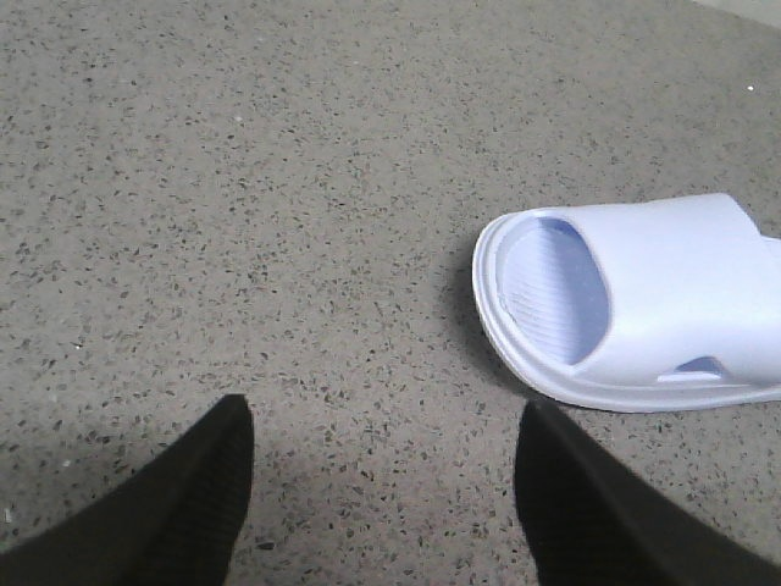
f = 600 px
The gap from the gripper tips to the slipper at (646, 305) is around 15cm.
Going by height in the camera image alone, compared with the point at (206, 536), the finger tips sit higher.
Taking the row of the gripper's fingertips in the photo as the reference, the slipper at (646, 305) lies above it.
